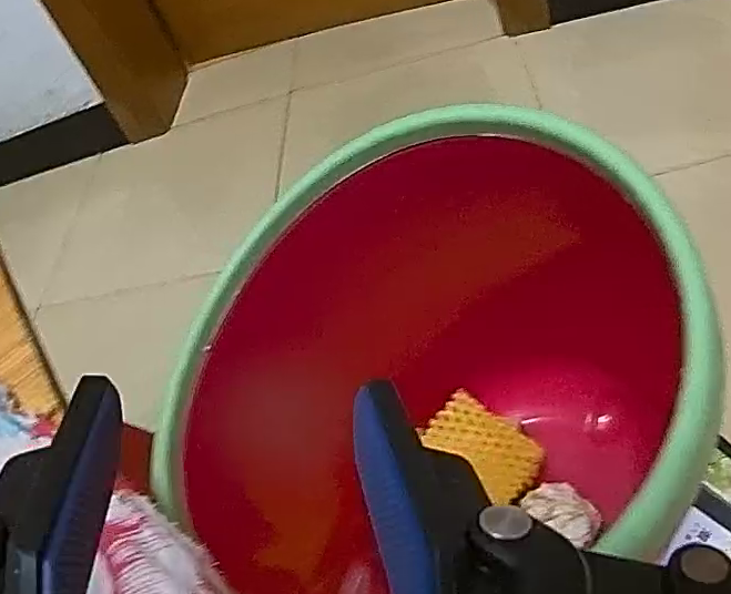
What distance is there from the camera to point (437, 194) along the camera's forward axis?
1.142 feet

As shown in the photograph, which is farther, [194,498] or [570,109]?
[570,109]

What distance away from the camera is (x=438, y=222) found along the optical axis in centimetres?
36.2

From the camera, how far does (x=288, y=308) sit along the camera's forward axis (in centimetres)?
36.9

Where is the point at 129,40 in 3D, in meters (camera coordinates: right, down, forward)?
(-0.523, -0.578, 1.396)

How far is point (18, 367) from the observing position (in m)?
0.30

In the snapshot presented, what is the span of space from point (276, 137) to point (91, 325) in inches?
20.59

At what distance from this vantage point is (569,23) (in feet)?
4.17

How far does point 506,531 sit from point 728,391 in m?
0.80

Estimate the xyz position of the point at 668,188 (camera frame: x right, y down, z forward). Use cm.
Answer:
(46.7, -15.0, 96.1)

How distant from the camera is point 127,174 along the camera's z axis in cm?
144.2

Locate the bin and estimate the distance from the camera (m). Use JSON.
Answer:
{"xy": [694, 375], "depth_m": 0.204}

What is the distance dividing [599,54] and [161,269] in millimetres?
919

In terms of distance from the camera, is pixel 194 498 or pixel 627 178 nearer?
pixel 627 178

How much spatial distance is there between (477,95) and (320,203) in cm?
96.3

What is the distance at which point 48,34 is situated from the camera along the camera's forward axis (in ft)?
4.24

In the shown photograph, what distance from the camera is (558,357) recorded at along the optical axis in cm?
45.1

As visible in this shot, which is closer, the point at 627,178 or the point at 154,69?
the point at 627,178
